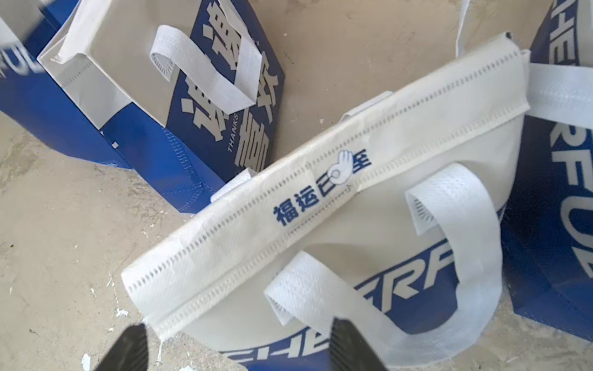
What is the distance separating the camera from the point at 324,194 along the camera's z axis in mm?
174

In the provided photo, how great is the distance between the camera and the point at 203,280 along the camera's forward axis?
0.517ft

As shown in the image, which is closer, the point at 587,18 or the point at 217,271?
the point at 217,271

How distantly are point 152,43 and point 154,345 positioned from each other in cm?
30.5

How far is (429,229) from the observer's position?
21.2cm

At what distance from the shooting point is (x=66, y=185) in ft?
1.660

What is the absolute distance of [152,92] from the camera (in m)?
0.248

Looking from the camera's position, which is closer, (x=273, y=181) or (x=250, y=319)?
(x=273, y=181)

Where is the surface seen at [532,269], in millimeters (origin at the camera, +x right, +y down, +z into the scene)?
(165, 53, 303)

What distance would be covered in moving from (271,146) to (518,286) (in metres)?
0.265

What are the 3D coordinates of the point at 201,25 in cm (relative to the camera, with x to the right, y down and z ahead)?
(-8.7, -13.6, 30.8)

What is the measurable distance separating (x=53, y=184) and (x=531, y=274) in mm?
583

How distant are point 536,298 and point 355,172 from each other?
22.4 cm

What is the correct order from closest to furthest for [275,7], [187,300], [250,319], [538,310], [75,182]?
[187,300]
[250,319]
[538,310]
[75,182]
[275,7]

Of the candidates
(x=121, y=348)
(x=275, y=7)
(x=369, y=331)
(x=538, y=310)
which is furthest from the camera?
(x=275, y=7)

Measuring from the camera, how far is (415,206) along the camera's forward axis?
200 mm

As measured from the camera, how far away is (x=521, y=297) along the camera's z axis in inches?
13.56

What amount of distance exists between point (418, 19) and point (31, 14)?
472 mm

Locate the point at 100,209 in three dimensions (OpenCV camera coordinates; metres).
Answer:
(-0.277, 0.031, 0.479)

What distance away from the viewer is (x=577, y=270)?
0.244 meters

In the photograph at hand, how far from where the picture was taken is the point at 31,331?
42.7 cm

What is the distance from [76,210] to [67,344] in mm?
164

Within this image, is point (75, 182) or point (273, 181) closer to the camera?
point (273, 181)
